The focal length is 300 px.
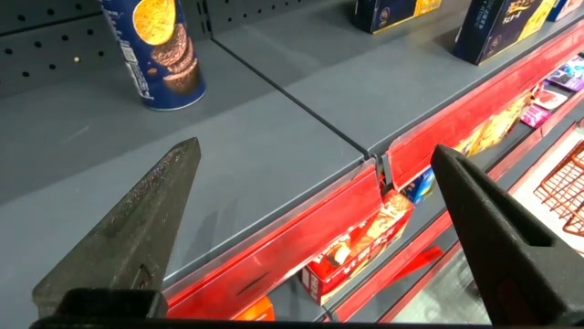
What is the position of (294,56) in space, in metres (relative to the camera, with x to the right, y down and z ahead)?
(0.003, -0.135, 0.356)

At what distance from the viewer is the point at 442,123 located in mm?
299

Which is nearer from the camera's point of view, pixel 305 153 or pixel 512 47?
pixel 305 153

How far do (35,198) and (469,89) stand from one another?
16.28 inches

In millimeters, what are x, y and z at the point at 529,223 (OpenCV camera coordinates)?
(68, 16, 84)

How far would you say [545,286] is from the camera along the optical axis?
0.07 meters

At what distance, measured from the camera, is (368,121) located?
27.9 cm

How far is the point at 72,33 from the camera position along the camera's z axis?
0.992ft

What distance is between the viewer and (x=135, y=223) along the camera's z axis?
83 mm

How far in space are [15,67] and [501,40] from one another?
53.0 centimetres

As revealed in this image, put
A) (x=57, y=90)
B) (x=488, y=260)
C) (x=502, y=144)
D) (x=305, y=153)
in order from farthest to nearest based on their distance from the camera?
(x=502, y=144)
(x=57, y=90)
(x=305, y=153)
(x=488, y=260)

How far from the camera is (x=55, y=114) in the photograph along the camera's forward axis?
0.28 meters

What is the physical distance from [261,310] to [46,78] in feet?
1.24

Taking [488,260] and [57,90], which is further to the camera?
[57,90]

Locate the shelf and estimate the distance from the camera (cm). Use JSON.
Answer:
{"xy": [274, 110], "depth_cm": 28.8}

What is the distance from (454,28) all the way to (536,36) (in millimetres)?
99

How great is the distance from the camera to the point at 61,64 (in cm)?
31.0

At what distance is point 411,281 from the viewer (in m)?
0.86
